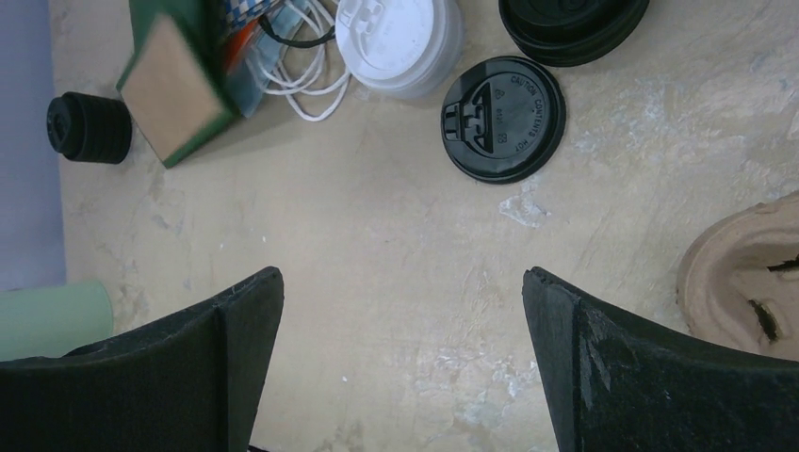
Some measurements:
**Question:** If this shot were printed on clear film and looked at from the back, would the white lid at (x=383, y=27) appear on the right or left of the black lid at (x=503, y=112)?
**Answer:** Right.

**Question:** If image x increased to the left instead, would the x of the black lid at (x=503, y=112) minus the x of the white lid at (x=383, y=27) be negative or positive?
**Answer:** Negative.

